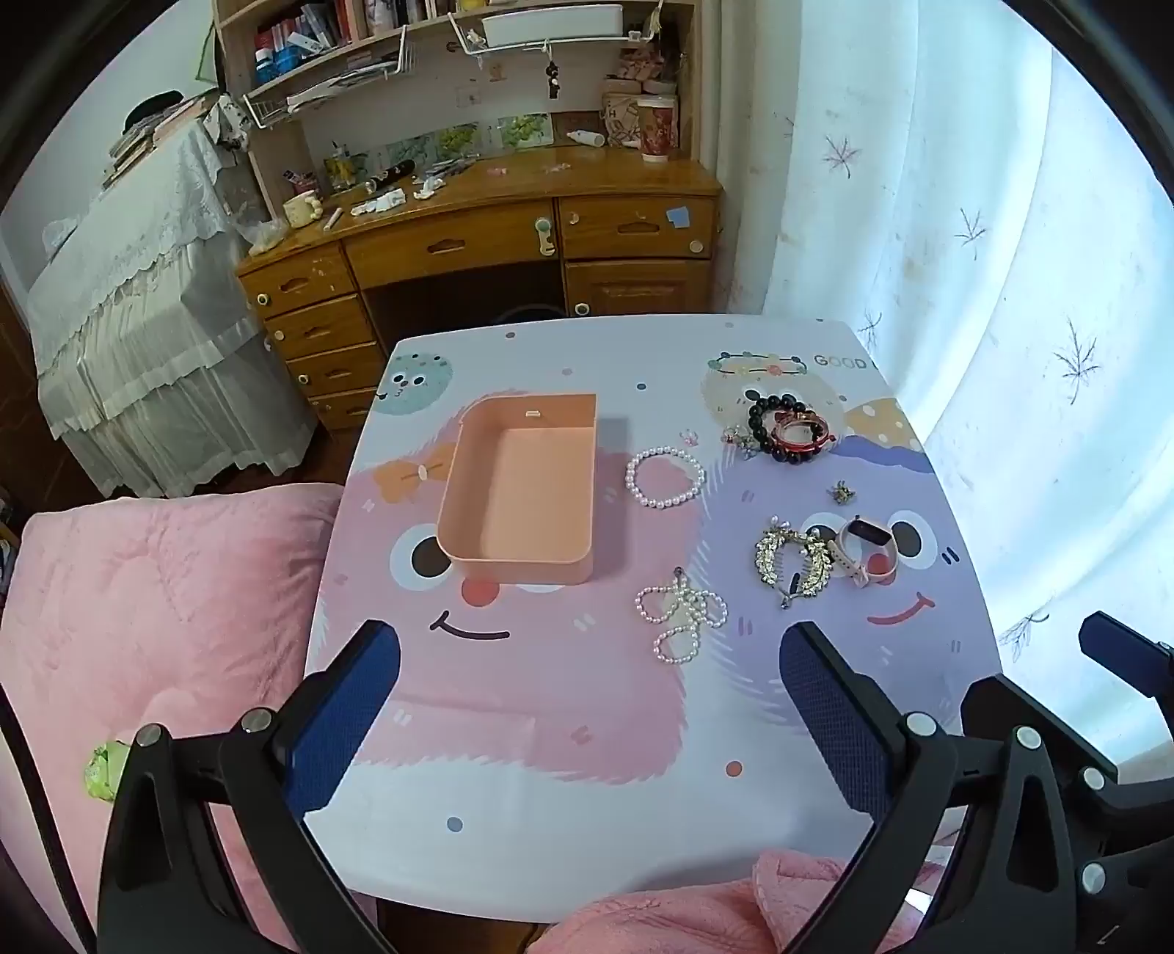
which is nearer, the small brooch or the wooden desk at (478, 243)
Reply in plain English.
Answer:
Closer: the small brooch
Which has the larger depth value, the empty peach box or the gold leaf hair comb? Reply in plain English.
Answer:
My answer is the empty peach box.
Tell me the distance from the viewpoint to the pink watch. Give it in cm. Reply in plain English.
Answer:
That's 36.2 cm.
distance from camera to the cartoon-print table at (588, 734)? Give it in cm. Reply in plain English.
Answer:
Roughly 30.1 cm from the viewpoint.
